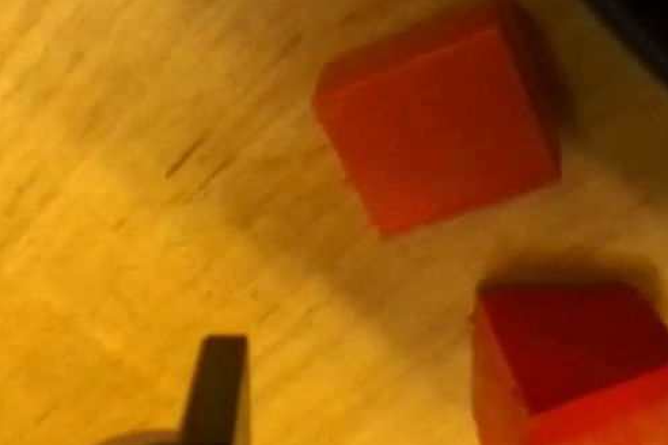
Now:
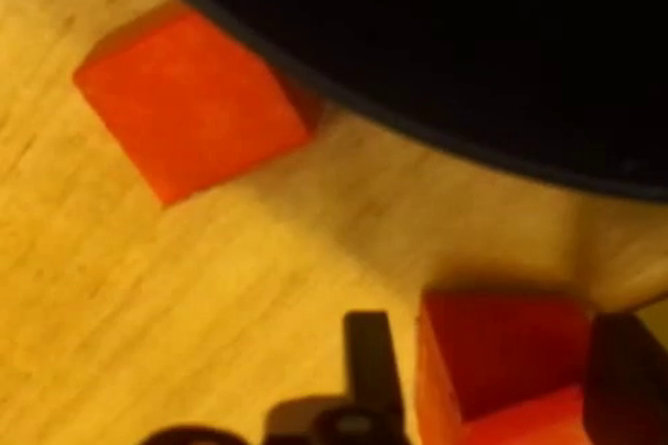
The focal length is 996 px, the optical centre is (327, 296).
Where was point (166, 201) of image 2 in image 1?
[384, 232]
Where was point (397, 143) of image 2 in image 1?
[618, 185]
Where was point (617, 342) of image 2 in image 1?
moved
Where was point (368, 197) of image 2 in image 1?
[576, 238]
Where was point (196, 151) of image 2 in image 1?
[432, 182]
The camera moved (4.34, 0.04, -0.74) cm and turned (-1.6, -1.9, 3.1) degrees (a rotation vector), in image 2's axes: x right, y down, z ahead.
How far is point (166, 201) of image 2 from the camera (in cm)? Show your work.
In image 1: (384, 232)
Lens distortion: small
Corrected for the turn = (384, 232) rotated by (1.6, 1.9, -3.1) degrees = (413, 200)
Shift in x = 413 − 166 = 247 px
Pixels from centre = 413 − 327 = 86 px
Depth = (focal length × move right − pixels from centre × move ahead) ÷ shift = (996 × 4.34 − 86 × (-0.74)) ÷ 247 = (4322.64 − (-63.64)) ÷ 247 = 4386.28 ÷ 247 = 17.8 cm
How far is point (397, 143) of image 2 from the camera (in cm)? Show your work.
In image 1: (618, 185)
Lens distortion: small
Corrected for the turn = (618, 185) rotated by (1.6, 1.9, -3.1) degrees = (648, 139)
Shift in x = 648 − 397 = 251 px
Pixels from centre = 648 − 327 = 321 px
Depth = (focal length × move right − pixels from centre × move ahead) ÷ shift = (996 × 4.34 − 321 × (-0.74)) ÷ 251 = (4322.64 − (-237.54)) ÷ 251 = 4560.18 ÷ 251 = 18.2 cm
